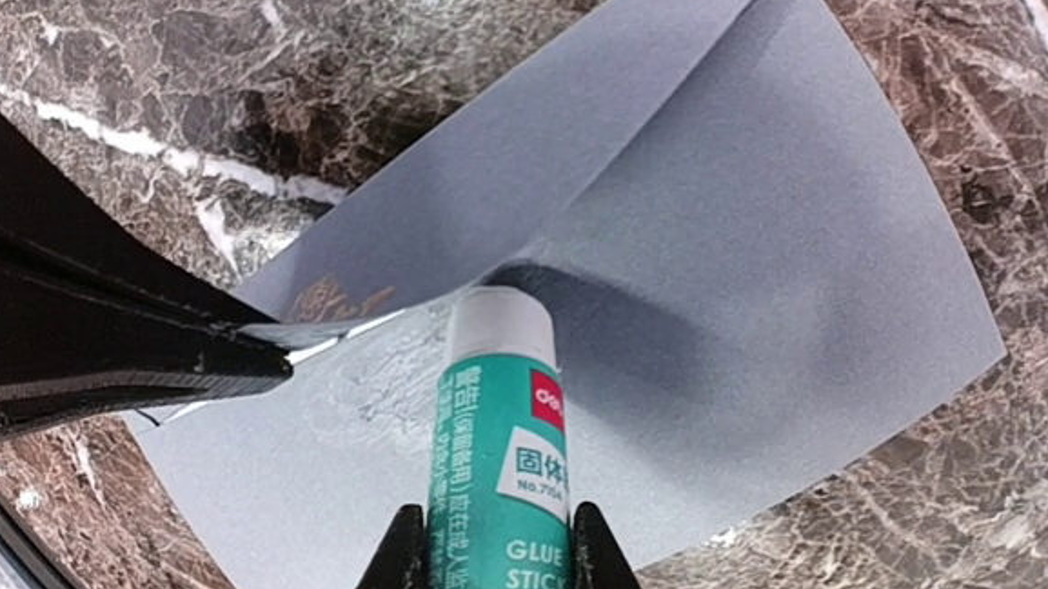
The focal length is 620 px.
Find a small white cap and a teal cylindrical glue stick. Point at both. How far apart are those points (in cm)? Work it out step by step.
Small white cap: at (494, 317), depth ≈ 11.4 cm
Teal cylindrical glue stick: at (498, 513), depth ≈ 8.1 cm
Gap in the image plane ≈ 2.3 cm
Depth gap = 11.4 − 8.1 = 3.3 cm
Distance = √(gap in the image plane² + depth gap²) = √(2.3² + 3.3²) = 4.0 cm
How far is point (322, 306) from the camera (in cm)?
13.8
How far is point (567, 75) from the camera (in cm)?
12.0
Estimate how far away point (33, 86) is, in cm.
16.6
